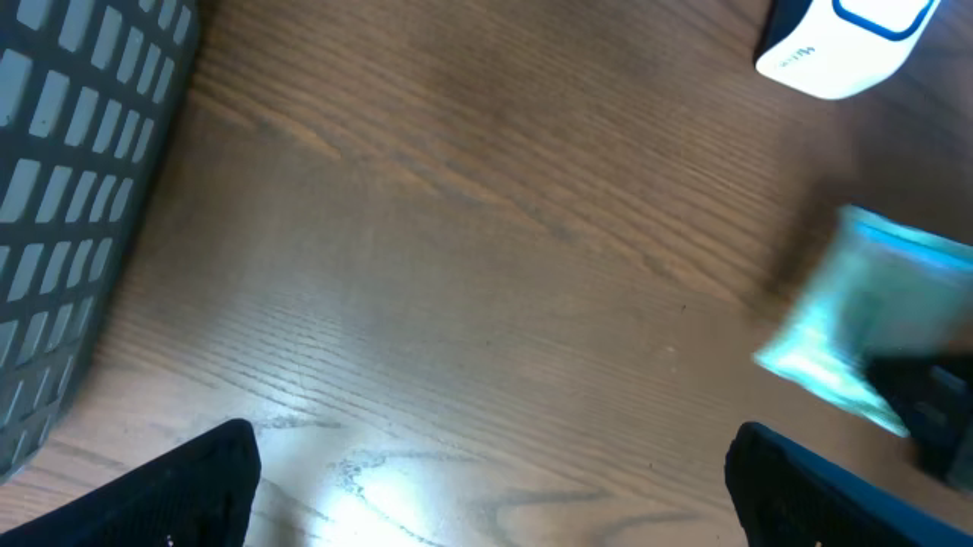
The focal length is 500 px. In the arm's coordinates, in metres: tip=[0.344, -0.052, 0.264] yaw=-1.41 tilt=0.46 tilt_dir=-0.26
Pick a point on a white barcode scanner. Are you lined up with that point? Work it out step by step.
White barcode scanner: at (839, 43)
Where the gripper would land: (414, 305)
Gap right in the picture ≈ 0.299 m
Gap up in the picture ≈ 0.193 m
Picture right, in the arm's axes = (cos(yaw), sin(yaw)) = (cos(-1.41), sin(-1.41)) = (0.160, -0.987)
Picture up, in the arm's axes = (-sin(yaw), cos(yaw)) = (0.987, 0.160)
Move = gap right * picture right + gap up * picture up = 0.299 * (0.160, -0.987) + 0.193 * (0.987, 0.160) = (0.238, -0.264) m
New position = tip + move = (0.344, -0.052) + (0.238, -0.264) = (0.582, -0.316) m
Distance to move = sqrt(0.238^2 + (-0.264)^2) = 0.355 m
Lined up (within 0.02 m)? 0.355 >= 0.02, so no
